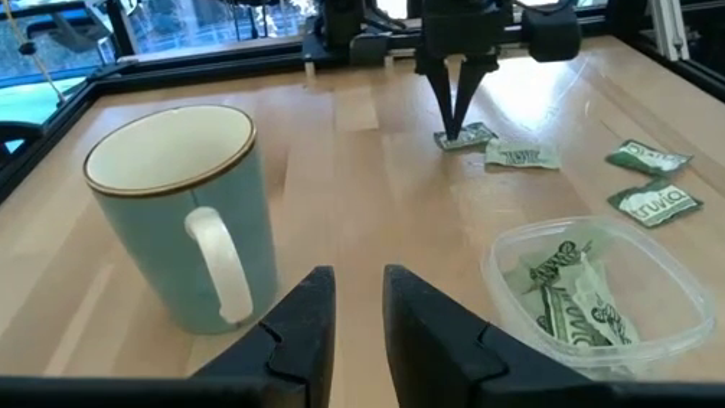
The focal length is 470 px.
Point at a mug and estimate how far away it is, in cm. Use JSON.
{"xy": [172, 167], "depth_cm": 26.2}
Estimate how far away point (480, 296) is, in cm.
29.3
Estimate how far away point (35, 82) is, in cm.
345.9
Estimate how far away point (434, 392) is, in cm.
7.5
